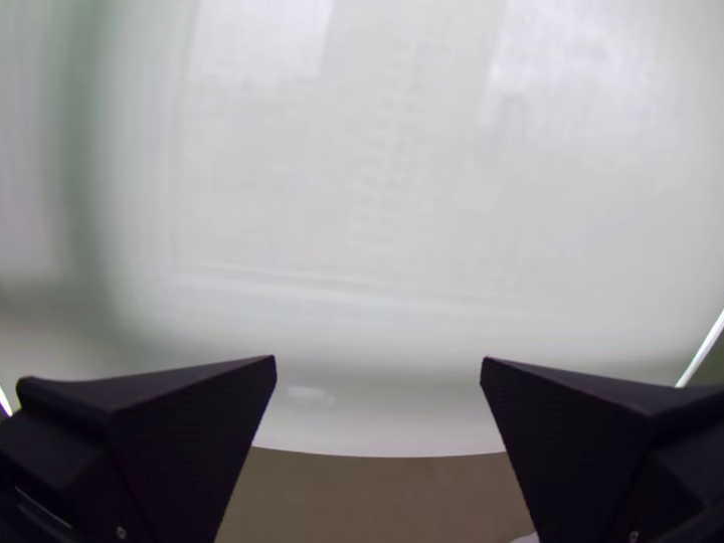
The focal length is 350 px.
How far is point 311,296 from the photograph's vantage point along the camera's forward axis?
399 millimetres

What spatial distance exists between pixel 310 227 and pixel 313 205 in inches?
0.97

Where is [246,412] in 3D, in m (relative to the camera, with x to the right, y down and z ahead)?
(-0.032, 0.038, 0.086)

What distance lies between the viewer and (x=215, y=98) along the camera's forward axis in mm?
283

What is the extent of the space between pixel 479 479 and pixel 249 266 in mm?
459

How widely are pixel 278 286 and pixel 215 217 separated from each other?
105 mm

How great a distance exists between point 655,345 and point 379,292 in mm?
633

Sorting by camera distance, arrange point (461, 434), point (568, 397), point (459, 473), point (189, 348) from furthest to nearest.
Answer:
point (461, 434)
point (459, 473)
point (189, 348)
point (568, 397)

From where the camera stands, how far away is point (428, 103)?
30.3 centimetres

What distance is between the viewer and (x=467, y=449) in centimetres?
50.7

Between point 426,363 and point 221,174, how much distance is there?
35.5 cm

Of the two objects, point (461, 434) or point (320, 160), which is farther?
point (461, 434)

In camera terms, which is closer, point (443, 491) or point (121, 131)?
point (121, 131)

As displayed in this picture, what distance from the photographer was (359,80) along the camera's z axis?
0.951 feet

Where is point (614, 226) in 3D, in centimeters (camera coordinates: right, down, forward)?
(34.8, -6.4, 38.4)

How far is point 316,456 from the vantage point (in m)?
0.459

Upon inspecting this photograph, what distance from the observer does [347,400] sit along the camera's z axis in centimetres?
48.7

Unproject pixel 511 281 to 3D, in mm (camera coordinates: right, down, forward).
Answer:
(189, 12, 412)

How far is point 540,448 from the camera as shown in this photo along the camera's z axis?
0.067 metres

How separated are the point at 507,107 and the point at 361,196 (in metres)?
0.181

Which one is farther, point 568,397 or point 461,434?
point 461,434

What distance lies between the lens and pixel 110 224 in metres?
0.330

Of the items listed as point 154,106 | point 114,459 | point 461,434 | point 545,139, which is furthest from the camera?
point 461,434
